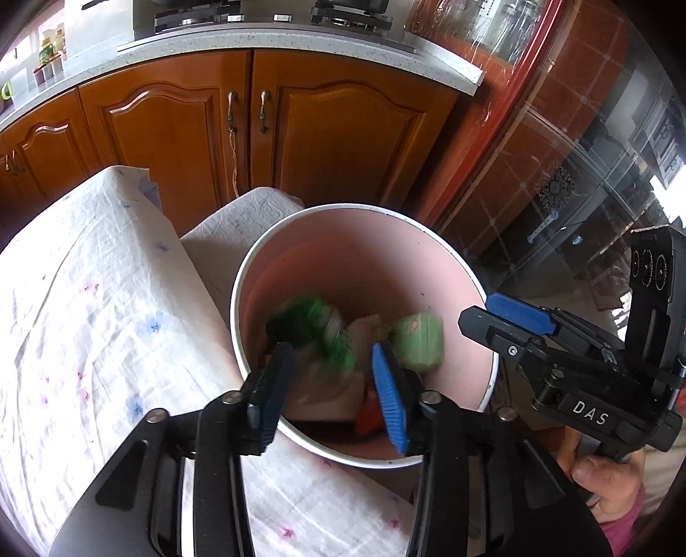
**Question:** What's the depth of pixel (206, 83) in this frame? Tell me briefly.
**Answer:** Pixel (206, 83) sits 37.9 centimetres from the camera.

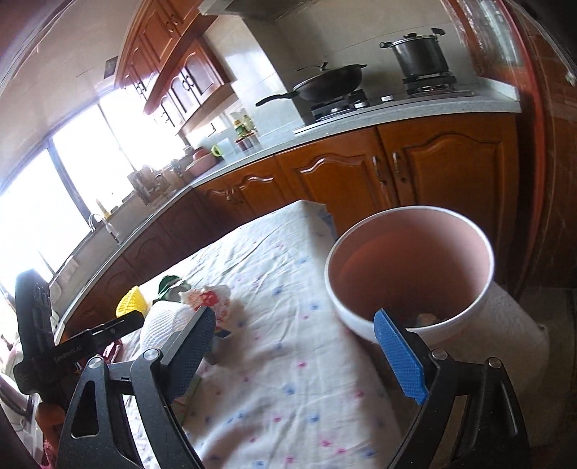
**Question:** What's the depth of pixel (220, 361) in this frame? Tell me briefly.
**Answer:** Pixel (220, 361) sits 25.4 centimetres from the camera.

